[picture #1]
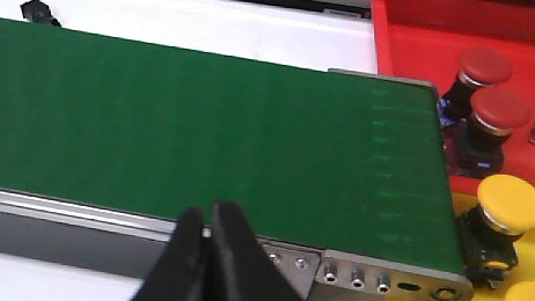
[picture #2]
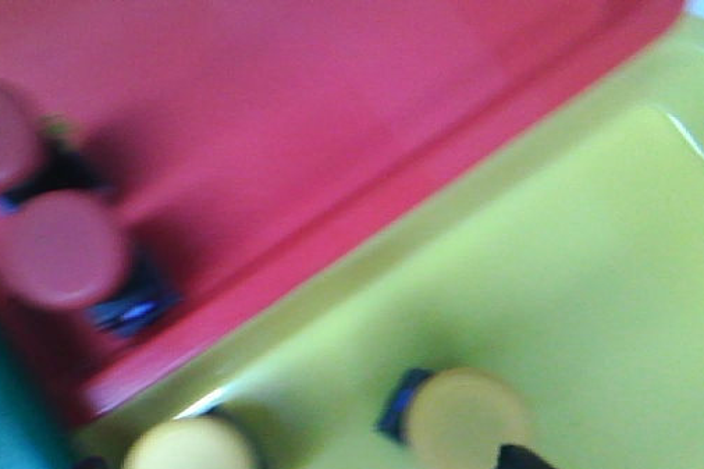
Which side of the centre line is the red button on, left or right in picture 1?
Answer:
right
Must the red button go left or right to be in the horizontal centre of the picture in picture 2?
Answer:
right
